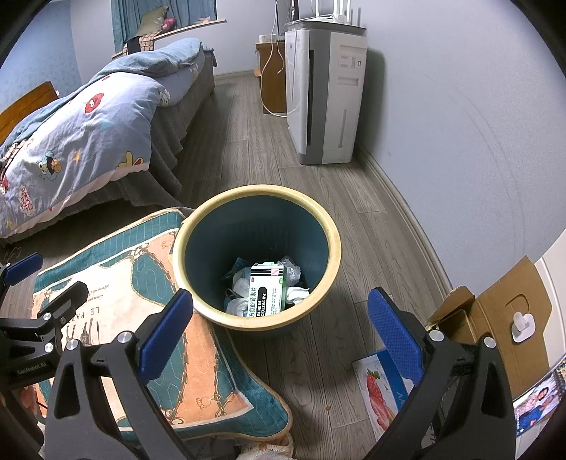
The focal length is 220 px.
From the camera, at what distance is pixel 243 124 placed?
3.930 feet

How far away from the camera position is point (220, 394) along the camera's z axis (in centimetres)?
21.0

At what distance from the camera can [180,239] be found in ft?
1.07

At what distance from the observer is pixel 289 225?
0.43 meters

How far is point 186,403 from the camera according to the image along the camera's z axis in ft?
0.65

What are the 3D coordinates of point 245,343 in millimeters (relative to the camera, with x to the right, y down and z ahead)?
(-82, 267, 467)

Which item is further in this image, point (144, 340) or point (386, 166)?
point (386, 166)

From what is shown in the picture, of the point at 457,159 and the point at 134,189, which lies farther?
the point at 134,189

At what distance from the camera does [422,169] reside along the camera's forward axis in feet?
1.71

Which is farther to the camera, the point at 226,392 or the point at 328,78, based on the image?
the point at 328,78

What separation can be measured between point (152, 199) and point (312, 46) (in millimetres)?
721

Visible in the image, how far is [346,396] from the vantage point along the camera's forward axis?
0.38m

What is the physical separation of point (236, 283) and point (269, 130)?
37.89 inches

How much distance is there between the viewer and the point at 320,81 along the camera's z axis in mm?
613

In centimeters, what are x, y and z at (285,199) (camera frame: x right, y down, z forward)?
(0.9, -5.9, 39.7)

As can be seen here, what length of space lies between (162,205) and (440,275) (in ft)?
2.94

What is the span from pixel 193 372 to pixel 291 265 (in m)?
0.31

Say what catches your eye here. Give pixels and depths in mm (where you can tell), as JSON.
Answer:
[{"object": "medicine box", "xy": [267, 289], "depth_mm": 415}, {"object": "trash bin", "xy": [256, 258]}]
